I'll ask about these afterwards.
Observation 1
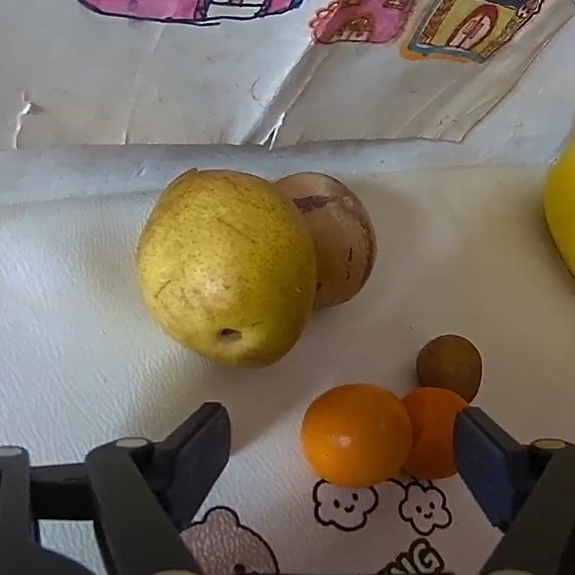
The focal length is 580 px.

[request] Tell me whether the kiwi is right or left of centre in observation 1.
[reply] right
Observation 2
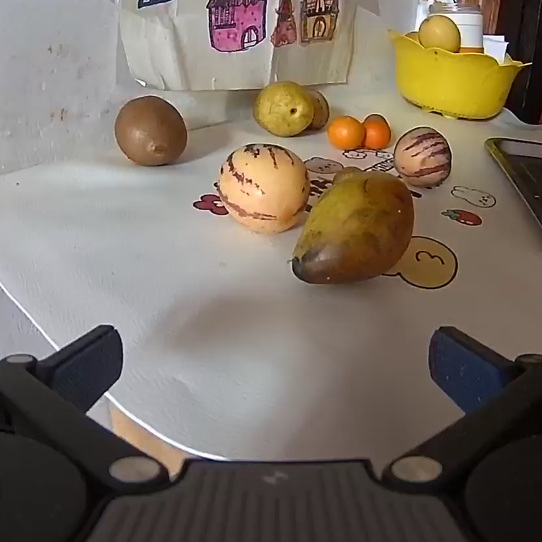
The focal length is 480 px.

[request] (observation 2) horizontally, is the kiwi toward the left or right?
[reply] left
